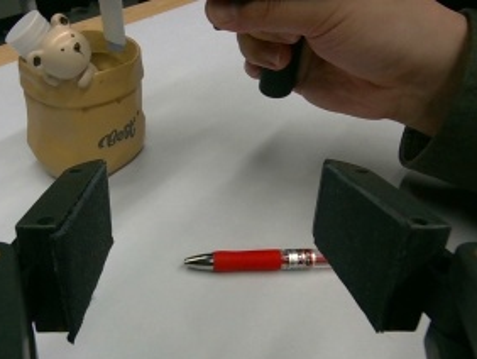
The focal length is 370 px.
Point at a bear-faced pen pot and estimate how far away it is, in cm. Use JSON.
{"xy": [87, 121], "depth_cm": 22.6}
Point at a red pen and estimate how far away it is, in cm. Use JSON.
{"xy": [293, 258], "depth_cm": 20.9}
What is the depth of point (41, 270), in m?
0.076
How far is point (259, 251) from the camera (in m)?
0.211
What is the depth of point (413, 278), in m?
0.078
